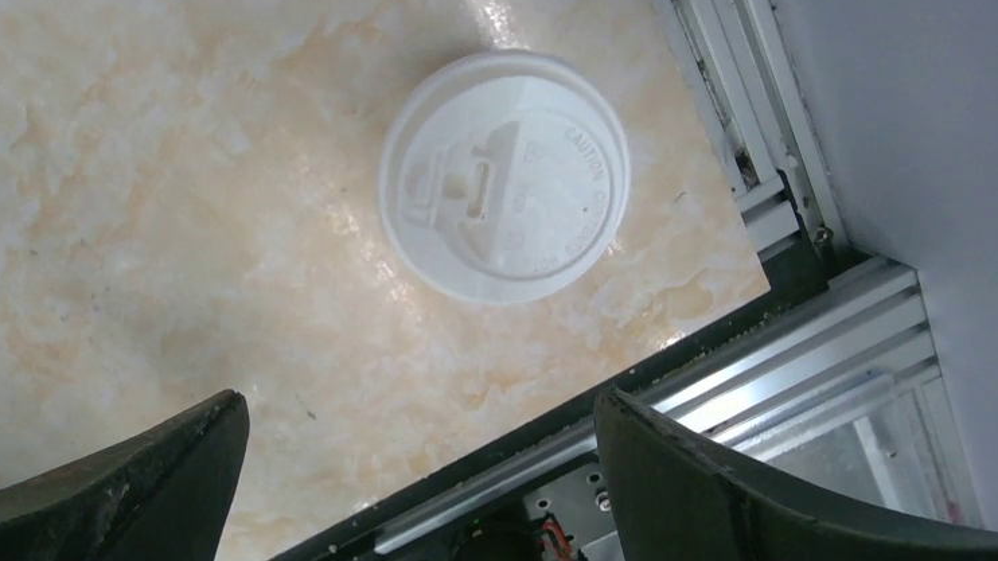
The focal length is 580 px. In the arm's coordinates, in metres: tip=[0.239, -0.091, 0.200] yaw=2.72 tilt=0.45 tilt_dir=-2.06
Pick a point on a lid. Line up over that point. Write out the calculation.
Lid: at (505, 160)
Where the gripper would land: (415, 217)
Offset right in the picture: about 0.029 m
Offset up in the picture: about 0.050 m
Picture right, in the arm's axes = (cos(yaw), sin(yaw)) = (cos(2.72), sin(2.72)) = (-0.912, 0.409)
Picture up, in the arm's axes = (-sin(yaw), cos(yaw)) = (-0.409, -0.912)
Move = offset right * picture right + offset up * picture up = 0.029 * (-0.912, 0.409) + 0.050 * (-0.409, -0.912) = (-0.047, -0.034) m
Target = tip + move = (0.239, -0.091) + (-0.047, -0.034) = (0.192, -0.125) m
Length of the move = sqrt((-0.047)^2 + (-0.034)^2) = 0.058 m
Lined up before moving (within 0.02 m)? 0.058 >= 0.02, so no
